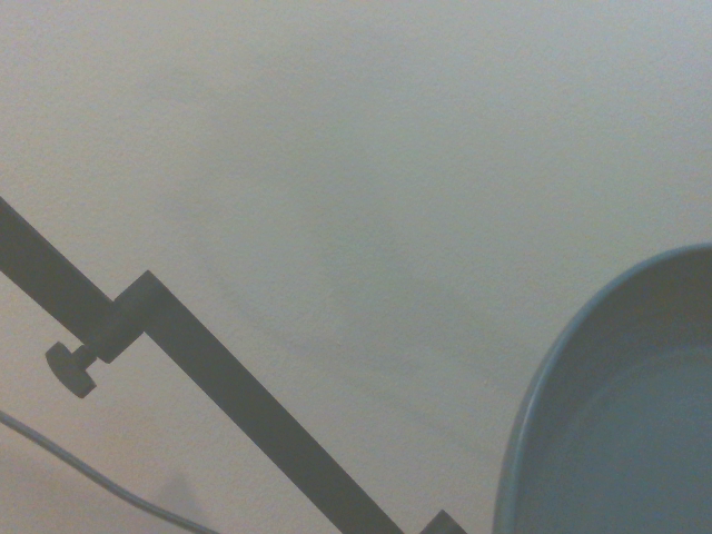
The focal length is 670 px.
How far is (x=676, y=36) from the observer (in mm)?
598

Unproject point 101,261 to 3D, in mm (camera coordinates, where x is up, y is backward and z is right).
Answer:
(9, -484, -179)

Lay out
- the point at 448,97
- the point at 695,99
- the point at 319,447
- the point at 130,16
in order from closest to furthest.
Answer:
the point at 319,447 < the point at 130,16 < the point at 448,97 < the point at 695,99

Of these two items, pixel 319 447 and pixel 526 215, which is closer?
pixel 319 447

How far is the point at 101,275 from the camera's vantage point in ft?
1.591

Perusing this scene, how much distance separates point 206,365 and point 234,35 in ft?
0.816

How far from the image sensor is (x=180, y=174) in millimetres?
492

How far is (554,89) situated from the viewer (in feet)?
1.866

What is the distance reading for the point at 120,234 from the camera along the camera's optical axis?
48.5 centimetres

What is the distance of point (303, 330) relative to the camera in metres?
0.532

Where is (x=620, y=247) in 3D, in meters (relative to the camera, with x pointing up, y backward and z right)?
(0.024, -0.601, 0.237)

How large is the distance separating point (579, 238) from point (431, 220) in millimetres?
139

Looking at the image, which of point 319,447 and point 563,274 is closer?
point 319,447

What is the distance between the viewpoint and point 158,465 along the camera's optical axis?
1.691ft

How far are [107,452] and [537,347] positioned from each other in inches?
14.22

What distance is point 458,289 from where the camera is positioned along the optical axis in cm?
56.5

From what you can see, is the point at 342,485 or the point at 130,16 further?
the point at 130,16

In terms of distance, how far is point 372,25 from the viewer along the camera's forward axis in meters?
0.520

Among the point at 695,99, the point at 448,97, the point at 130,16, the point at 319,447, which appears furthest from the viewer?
the point at 695,99

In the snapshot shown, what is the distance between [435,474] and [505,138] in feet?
0.951

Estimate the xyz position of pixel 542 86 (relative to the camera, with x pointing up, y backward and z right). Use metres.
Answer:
(0.158, -0.566, 0.158)

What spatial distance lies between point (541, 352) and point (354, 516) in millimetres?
261

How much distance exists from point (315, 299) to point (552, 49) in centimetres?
28.7
